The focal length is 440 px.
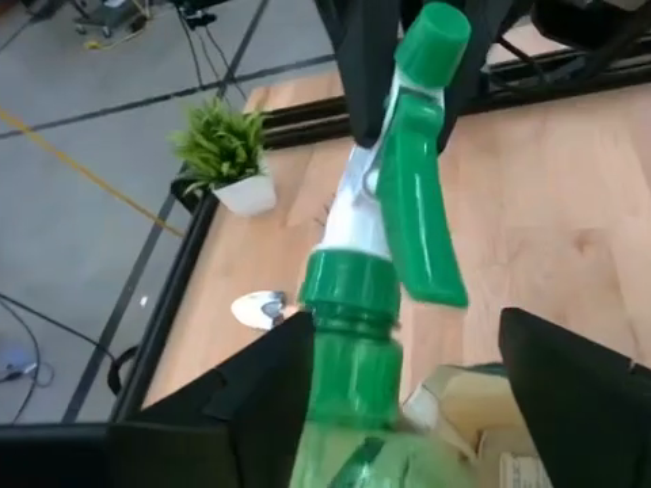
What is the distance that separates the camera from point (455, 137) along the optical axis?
1.824 feet

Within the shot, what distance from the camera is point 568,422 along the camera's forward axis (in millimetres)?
73

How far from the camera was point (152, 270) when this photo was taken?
200.7 centimetres

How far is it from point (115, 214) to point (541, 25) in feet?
8.258

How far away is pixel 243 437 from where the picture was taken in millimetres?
63

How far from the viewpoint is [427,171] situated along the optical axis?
0.307 feet

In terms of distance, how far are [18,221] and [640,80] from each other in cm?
311.5

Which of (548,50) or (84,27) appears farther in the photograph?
(84,27)

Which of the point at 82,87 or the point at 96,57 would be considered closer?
the point at 82,87

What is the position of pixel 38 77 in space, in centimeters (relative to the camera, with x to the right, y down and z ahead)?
(-256.1, -149.0, 415.4)

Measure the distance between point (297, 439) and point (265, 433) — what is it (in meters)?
0.021

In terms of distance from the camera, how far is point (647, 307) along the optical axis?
350 millimetres

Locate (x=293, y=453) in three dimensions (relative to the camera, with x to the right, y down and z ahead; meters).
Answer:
(-0.006, 0.042, 0.087)

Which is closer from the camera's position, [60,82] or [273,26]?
[273,26]

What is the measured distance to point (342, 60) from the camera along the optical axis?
12.5 cm

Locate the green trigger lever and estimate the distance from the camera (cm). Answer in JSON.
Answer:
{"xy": [417, 216], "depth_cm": 8.5}

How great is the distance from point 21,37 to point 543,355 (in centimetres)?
652.5

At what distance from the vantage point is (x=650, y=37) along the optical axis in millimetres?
505
